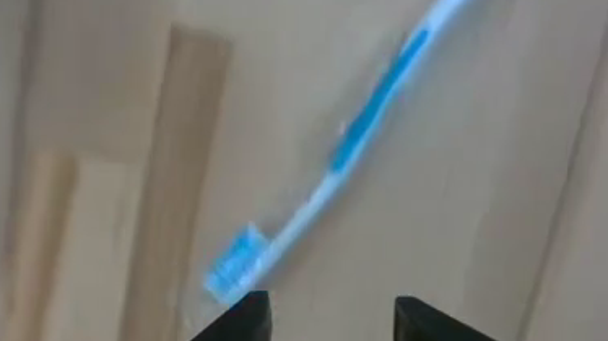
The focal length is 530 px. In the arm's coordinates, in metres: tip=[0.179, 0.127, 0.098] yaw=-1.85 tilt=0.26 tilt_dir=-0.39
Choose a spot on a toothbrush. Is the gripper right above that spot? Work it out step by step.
Toothbrush: at (254, 254)
Where the gripper would land: (305, 250)
Gap right in the image ≈ -0.020 m
Gap up in the image ≈ 0.000 m
Image right, in the arm's axes = (cos(yaw), sin(yaw)) = (cos(-1.85), sin(-1.85)) = (-0.276, -0.961)
Image up, in the arm's axes = (-sin(yaw), cos(yaw)) = (0.961, -0.276)
Move = gap right × image right + gap up × image up = -0.020 × (-0.276, -0.961) + 0.000 × (0.961, -0.276) = (0.006, 0.019) m
New position = tip + move = (0.179, 0.127) + (0.006, 0.019) = (0.185, 0.146) m
Length of the move = √(0.006² + 0.019²) = 0.01992 m
Lined up (within 0.02 m)? 0.01992 < 0.02, so yes
